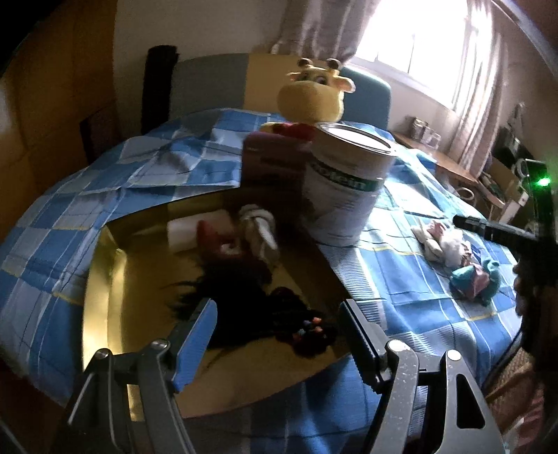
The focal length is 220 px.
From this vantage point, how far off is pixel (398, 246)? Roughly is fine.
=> It's 360 millimetres away.
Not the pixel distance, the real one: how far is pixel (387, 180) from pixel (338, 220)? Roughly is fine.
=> About 402 millimetres, straight-line.
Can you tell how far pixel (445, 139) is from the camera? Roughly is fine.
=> Looks like 1165 millimetres.
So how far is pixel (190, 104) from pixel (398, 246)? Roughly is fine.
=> Close to 1001 millimetres.
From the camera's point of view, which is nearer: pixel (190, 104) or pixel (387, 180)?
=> Pixel (387, 180) sits closer.
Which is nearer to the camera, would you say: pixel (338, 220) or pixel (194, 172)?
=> Pretty sure it's pixel (338, 220).
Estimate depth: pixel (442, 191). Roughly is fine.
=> It's 594 millimetres away.
